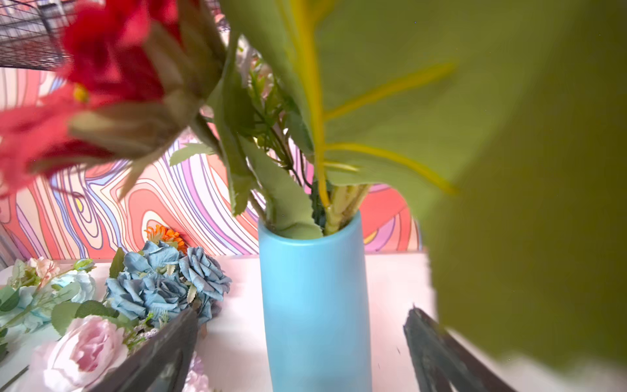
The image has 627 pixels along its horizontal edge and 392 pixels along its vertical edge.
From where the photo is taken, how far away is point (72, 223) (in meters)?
0.553

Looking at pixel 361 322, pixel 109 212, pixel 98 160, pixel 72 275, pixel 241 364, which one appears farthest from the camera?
pixel 109 212

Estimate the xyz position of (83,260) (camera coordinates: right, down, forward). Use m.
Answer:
(-0.427, 0.119, 0.428)

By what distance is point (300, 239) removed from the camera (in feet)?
0.407

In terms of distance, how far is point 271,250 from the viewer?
5.13 inches

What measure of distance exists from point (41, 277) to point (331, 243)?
624mm

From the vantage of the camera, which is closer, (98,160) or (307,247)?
(98,160)

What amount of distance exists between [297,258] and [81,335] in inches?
7.40

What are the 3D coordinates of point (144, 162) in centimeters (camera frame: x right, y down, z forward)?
(-5.0, -1.0, 7.0)

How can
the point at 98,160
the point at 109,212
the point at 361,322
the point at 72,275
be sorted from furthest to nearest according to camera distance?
the point at 109,212 > the point at 72,275 > the point at 361,322 > the point at 98,160

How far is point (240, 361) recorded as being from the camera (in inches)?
11.23

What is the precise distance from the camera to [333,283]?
13.0 cm

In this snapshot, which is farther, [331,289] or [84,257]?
[84,257]

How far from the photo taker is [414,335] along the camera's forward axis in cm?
8.8

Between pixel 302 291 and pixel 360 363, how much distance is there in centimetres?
7.4

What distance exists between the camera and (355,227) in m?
0.133

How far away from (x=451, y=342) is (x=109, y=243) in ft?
2.392

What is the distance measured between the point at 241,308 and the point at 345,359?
0.262 meters

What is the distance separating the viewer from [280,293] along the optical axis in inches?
5.37

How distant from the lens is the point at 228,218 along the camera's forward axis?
0.496 m

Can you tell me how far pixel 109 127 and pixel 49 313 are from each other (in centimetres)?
51.6

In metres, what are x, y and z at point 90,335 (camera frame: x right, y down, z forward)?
(-0.169, 0.105, 0.175)

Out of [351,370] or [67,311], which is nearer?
[351,370]
